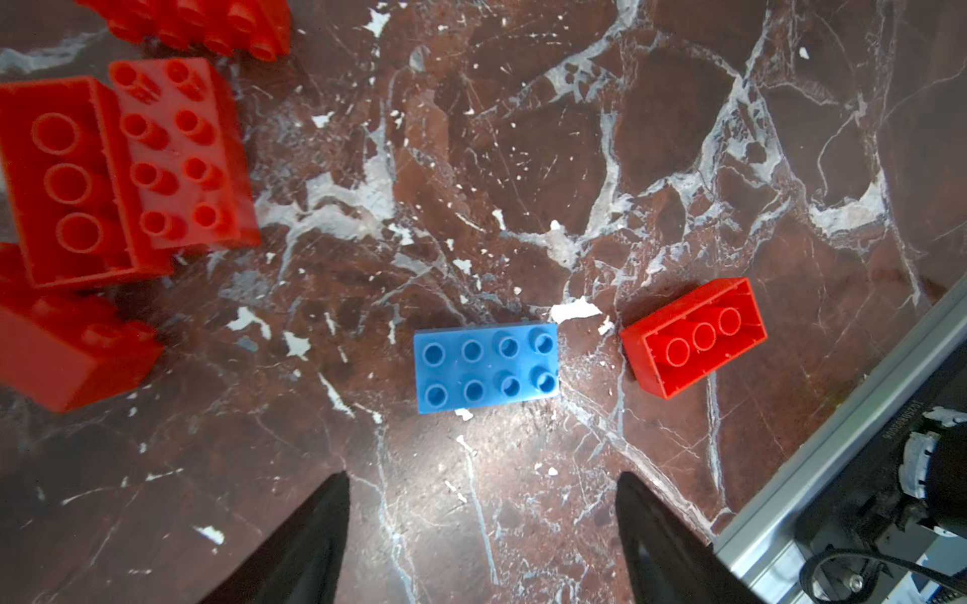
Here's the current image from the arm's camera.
Taking min over x of the image's centre point and the studs-up brick at (179, 120), which would be picked, the object or the centre?
=> the object
Hauling the red lego at (706, 328) over to the studs-up brick at (179, 120), which side of the red lego at (706, 328) is the leading side, left or right?
=> left
If the image were mirrored left-to-right, which side would the blue brick at (478, 366) be on relative to the red lego at (706, 328), left or right?
=> right
Which of the blue brick at (478, 366) or the studs-up brick at (179, 120) would a wiper moving downward from the image's top border reach sooner?
=> the studs-up brick
